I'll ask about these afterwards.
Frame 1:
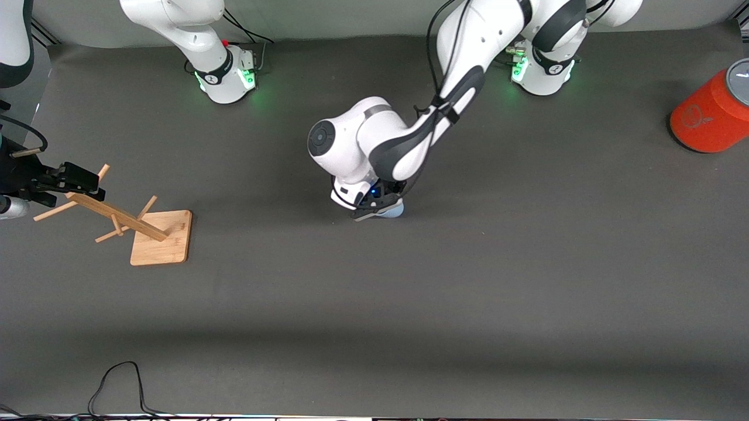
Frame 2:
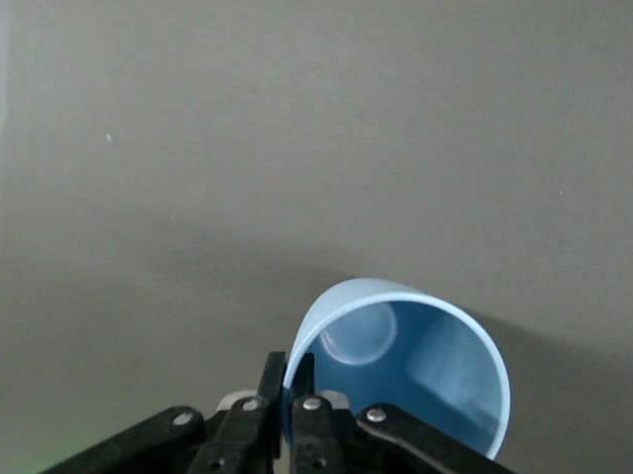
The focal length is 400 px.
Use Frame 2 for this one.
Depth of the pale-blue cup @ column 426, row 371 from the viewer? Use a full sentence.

The z-distance from the camera to the pale-blue cup @ column 426, row 371 is 19.0 cm.

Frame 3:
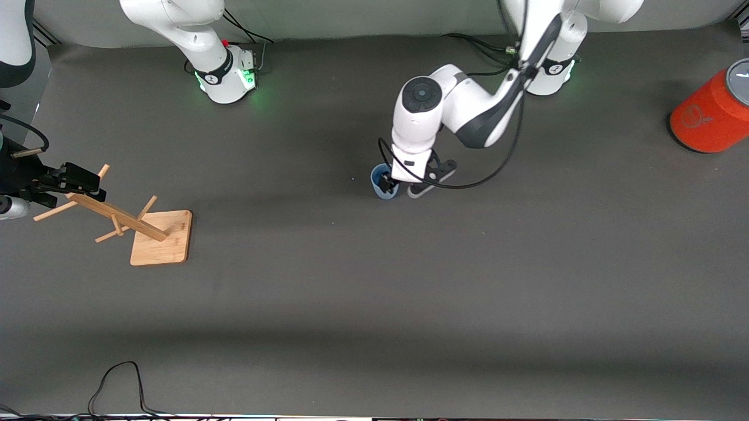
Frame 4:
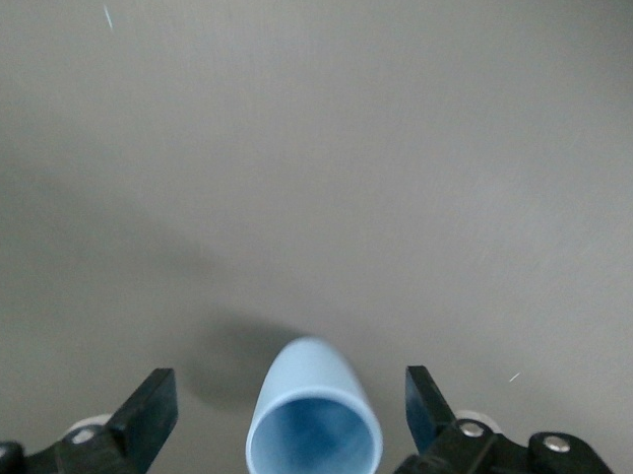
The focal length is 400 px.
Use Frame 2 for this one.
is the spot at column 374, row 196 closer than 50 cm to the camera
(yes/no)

yes

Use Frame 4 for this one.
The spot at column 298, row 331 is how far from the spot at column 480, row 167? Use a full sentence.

The distance separating the spot at column 480, row 167 and the spot at column 298, row 331 is roughly 19.8 cm.

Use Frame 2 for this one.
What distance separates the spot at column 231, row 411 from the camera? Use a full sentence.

The spot at column 231, row 411 has a depth from the camera of 11.7 cm.

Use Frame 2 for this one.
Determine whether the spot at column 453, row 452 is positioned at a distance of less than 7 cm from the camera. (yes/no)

no

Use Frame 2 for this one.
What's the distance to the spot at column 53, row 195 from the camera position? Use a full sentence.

The range from the camera to the spot at column 53, row 195 is 36.6 cm.

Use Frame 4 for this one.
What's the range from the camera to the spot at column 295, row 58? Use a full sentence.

The spot at column 295, row 58 sits 29.3 cm from the camera.

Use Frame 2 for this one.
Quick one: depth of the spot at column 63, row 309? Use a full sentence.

Relative to the camera, the spot at column 63, row 309 sits at a depth of 37.4 cm.

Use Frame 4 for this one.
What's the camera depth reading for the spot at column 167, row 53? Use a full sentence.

The depth at the spot at column 167, row 53 is 28.7 cm.

